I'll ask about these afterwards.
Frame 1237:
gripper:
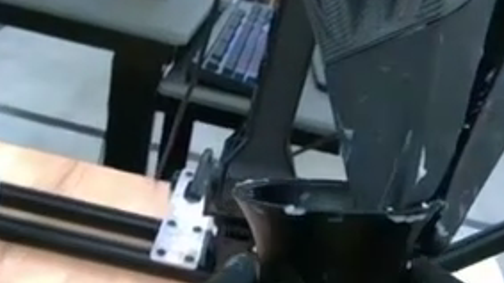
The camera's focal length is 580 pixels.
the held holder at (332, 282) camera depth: 8 cm.
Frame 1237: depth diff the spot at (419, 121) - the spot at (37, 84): -277 cm.
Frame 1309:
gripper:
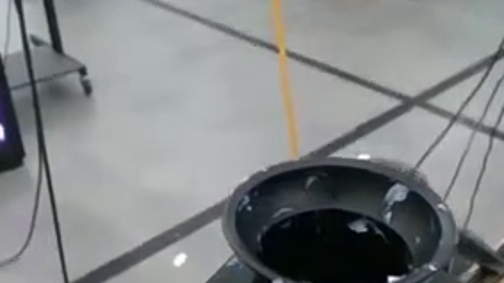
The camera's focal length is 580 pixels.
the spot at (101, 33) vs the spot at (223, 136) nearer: The spot at (223, 136).
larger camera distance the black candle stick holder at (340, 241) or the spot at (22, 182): The spot at (22, 182).
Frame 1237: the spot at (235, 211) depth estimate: 59 cm.
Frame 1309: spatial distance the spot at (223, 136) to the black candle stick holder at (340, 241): 246 cm.
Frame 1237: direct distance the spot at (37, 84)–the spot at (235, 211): 252 cm.
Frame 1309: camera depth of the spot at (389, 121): 270 cm.
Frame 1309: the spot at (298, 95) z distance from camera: 296 cm.
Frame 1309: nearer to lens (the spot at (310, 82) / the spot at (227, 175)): The spot at (227, 175).
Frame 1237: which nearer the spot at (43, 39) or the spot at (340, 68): The spot at (340, 68).
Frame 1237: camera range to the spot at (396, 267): 8 cm.
